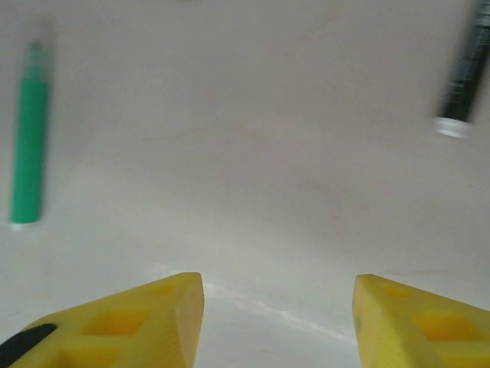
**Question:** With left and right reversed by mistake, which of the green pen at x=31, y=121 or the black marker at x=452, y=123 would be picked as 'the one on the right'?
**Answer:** the green pen

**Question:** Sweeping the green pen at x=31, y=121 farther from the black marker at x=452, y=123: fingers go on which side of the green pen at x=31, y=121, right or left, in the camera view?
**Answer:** right

